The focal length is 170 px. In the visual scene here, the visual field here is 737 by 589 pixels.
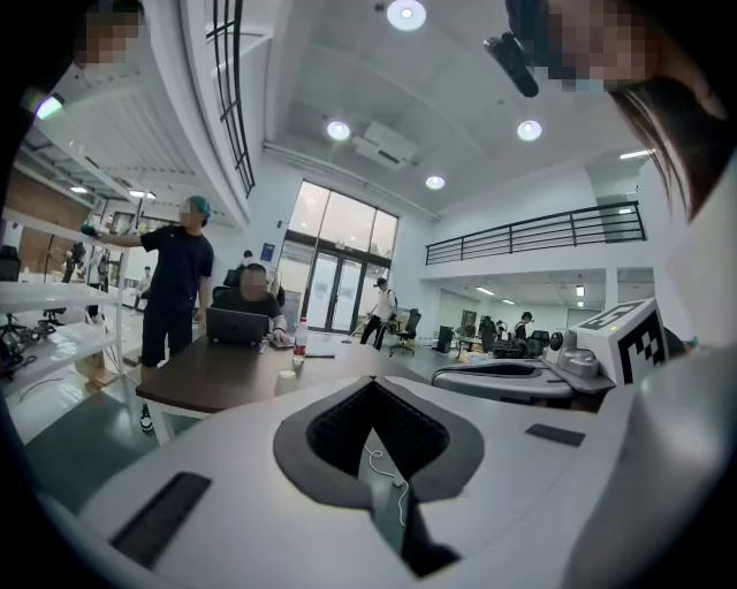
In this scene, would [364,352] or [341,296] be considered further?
[341,296]

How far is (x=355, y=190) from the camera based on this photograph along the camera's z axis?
504.2cm

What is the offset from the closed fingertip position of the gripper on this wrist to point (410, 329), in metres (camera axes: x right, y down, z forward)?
(0.989, 0.942, 4.293)

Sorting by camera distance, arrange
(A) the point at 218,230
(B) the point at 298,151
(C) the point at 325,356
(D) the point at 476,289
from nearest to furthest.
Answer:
(C) the point at 325,356, (A) the point at 218,230, (B) the point at 298,151, (D) the point at 476,289

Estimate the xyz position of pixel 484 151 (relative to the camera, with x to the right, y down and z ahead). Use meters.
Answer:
(2.769, -3.474, 3.164)

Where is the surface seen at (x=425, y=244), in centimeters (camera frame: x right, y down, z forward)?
(193.9, -170.9, 606.9)

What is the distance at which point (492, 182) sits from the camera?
3893 millimetres

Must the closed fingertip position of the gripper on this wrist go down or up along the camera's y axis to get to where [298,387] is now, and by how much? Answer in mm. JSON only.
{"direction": "down", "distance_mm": 309}

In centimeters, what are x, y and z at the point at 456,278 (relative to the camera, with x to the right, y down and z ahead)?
(261.3, -38.4, 507.9)

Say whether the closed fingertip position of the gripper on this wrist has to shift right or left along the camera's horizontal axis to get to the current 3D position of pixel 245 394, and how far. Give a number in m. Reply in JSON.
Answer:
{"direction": "left", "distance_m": 0.411}

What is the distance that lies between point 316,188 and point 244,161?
2.268 m

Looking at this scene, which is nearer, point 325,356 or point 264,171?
point 325,356

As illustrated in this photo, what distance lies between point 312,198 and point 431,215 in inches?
158.47

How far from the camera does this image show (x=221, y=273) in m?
3.356

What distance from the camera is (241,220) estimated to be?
3.214 meters

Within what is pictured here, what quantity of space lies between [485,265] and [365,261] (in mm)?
3447

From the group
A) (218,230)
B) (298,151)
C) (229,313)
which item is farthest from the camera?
(298,151)

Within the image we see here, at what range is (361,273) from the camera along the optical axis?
17.648ft

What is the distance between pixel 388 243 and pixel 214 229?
5.031 metres

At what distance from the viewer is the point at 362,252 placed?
5.339 metres

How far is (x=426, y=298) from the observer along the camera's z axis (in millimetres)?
5995

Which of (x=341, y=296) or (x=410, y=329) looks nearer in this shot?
(x=410, y=329)

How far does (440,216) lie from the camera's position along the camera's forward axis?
228.45 inches

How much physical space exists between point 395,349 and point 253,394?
14.273ft

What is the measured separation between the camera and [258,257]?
3.784m

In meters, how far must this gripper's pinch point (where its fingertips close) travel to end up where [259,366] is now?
0.784

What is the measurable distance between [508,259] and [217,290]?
528.4cm
